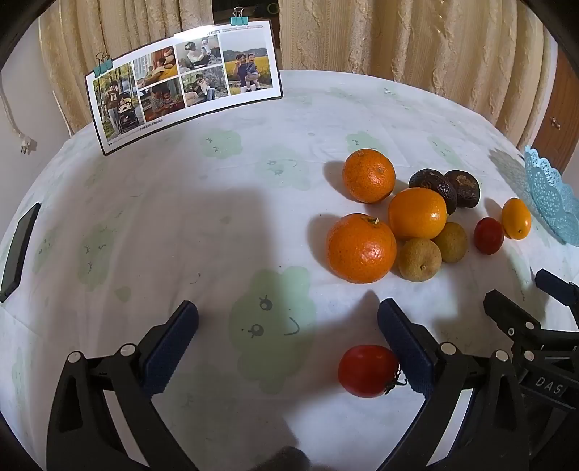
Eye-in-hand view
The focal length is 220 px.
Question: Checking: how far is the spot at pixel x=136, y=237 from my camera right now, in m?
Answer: 0.143 m

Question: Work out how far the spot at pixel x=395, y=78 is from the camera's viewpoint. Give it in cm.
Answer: 46.2 cm

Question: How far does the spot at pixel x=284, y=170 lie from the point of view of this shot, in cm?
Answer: 18.2 cm

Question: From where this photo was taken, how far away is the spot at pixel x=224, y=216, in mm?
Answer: 152 mm

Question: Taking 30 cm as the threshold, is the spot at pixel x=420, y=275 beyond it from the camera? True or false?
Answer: false

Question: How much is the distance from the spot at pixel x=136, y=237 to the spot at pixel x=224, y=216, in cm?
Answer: 7.4 cm

